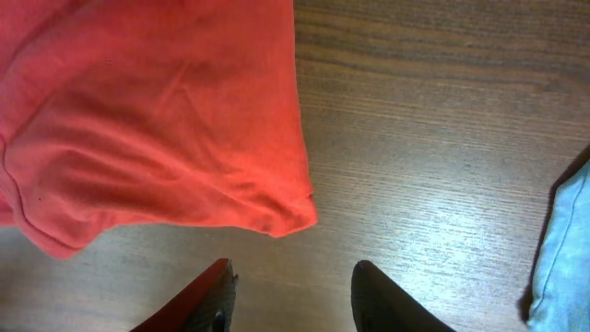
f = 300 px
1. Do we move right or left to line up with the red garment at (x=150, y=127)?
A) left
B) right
A
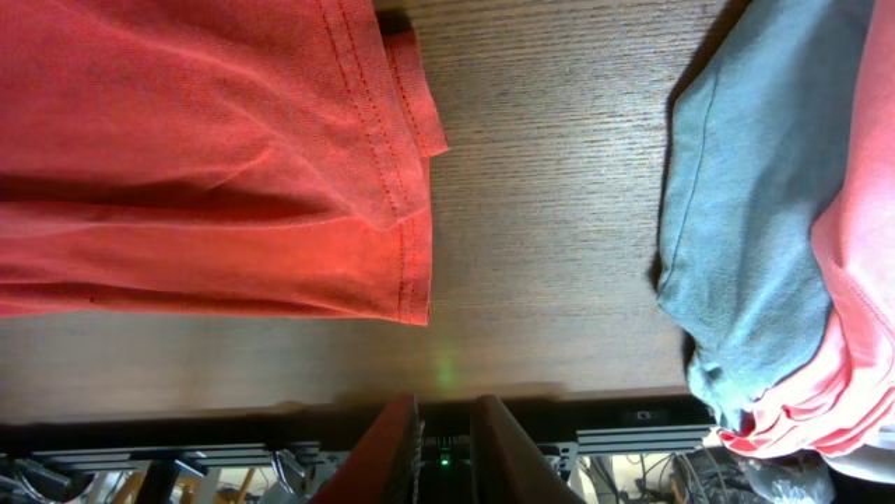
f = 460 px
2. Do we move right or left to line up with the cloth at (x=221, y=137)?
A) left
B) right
A
